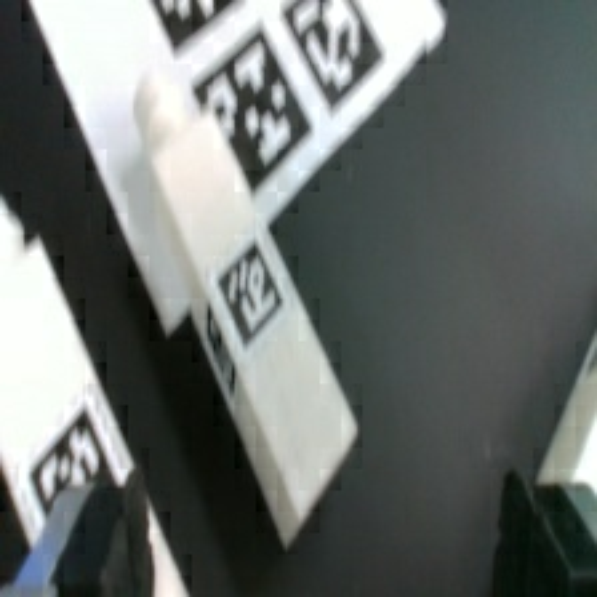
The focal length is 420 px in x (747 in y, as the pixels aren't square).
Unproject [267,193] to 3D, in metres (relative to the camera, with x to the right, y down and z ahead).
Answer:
(-0.018, -0.029, 0.217)

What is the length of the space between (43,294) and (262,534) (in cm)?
9.7

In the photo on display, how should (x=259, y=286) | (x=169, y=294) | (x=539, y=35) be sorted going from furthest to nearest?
(x=539, y=35)
(x=169, y=294)
(x=259, y=286)

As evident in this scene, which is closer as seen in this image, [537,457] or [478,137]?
[537,457]

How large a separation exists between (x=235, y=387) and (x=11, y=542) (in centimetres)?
8.7

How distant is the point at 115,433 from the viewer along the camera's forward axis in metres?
0.14

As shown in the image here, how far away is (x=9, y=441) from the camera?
0.14 m

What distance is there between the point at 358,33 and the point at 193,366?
0.510ft

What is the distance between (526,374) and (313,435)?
0.13 metres

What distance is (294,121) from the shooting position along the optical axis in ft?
0.76

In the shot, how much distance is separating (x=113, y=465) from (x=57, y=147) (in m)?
0.11

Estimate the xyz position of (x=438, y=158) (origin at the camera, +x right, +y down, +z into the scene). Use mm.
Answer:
(80, -45, 247)

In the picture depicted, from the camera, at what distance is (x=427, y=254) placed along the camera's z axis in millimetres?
228

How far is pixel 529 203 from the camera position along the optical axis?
25.2 centimetres

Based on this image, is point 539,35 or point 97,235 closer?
point 97,235

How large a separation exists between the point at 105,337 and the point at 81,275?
2.0 cm

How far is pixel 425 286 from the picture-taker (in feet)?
0.73

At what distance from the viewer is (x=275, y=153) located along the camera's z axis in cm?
22.5

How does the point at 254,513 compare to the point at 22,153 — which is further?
the point at 22,153

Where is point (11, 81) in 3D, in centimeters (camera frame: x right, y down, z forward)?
(-14.2, -5.8, 20.5)

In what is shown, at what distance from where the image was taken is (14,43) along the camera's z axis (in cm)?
21.1

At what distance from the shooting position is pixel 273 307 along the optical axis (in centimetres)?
16.8

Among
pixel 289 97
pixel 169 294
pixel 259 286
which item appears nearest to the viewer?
pixel 259 286
